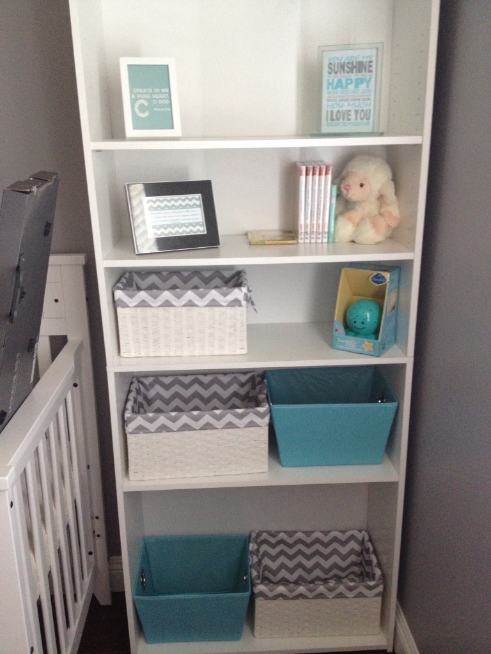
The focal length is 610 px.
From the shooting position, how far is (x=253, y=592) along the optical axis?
5.92ft

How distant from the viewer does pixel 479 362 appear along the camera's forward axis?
48.3 inches

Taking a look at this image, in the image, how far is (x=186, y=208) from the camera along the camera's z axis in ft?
5.24

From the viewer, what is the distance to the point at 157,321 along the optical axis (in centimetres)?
156

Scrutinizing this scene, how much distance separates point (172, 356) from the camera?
5.23 feet

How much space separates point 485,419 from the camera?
3.96 ft

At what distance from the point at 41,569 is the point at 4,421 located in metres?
0.33

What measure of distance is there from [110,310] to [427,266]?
81 centimetres

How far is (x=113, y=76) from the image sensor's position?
162cm

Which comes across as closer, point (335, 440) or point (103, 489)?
point (335, 440)

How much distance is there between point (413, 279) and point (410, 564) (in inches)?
32.3

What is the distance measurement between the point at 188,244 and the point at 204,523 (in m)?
0.99

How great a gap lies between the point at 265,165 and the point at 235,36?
1.12ft

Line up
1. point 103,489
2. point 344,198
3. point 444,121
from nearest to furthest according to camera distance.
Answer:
point 444,121, point 344,198, point 103,489

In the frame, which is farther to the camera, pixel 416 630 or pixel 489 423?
pixel 416 630

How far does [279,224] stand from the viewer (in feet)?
5.78

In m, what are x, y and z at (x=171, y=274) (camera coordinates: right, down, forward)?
(-0.22, -0.15, 1.78)

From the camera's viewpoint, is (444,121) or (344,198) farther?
(344,198)

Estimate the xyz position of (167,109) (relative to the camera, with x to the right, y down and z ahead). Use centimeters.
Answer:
(-19, -52, 146)

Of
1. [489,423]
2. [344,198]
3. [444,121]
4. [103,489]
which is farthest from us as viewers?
[103,489]

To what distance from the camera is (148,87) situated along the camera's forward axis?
1.44 metres

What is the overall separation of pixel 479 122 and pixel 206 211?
0.71 meters

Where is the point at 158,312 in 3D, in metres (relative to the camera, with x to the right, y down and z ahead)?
(-0.22, -0.04, 1.55)
